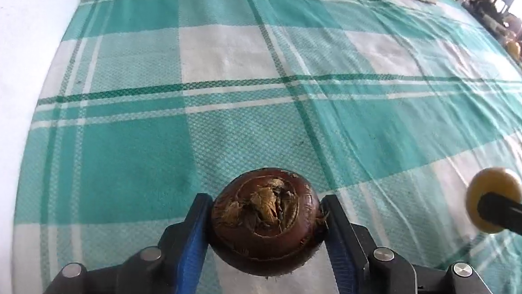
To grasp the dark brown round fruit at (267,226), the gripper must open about 45 mm.
